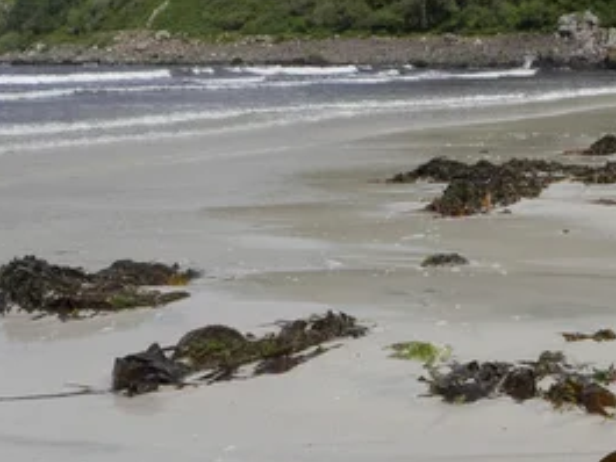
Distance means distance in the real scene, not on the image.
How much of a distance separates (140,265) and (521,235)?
3.41 metres

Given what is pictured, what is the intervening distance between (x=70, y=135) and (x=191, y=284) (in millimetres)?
12968

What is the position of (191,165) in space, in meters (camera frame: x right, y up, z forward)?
(-1.68, 0.93, 13.97)

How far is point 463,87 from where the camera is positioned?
35497 millimetres

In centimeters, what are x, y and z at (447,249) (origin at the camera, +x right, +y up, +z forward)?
(120, -16, 782)

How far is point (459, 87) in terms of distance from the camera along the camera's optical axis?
117 feet

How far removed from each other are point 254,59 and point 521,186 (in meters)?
60.7

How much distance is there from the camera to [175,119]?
2226 cm

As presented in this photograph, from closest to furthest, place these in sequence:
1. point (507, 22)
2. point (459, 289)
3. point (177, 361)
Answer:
point (177, 361)
point (459, 289)
point (507, 22)

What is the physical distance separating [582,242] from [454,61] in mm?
49387

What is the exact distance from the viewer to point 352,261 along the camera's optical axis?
24.8ft

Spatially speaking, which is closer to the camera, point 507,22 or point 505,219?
point 505,219

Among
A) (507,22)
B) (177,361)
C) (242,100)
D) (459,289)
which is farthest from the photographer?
(507,22)

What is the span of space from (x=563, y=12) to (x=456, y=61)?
546 inches

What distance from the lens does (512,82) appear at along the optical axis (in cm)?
3766

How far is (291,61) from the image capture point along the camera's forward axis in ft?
211

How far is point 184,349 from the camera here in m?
5.06

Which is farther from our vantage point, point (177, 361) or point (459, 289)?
point (459, 289)

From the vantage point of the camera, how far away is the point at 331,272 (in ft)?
23.4

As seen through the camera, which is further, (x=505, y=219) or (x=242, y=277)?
(x=505, y=219)

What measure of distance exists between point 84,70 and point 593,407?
66166mm

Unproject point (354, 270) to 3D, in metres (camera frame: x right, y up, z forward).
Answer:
(0.37, -0.31, 7.19)

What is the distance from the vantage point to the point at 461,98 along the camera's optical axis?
28.7 m
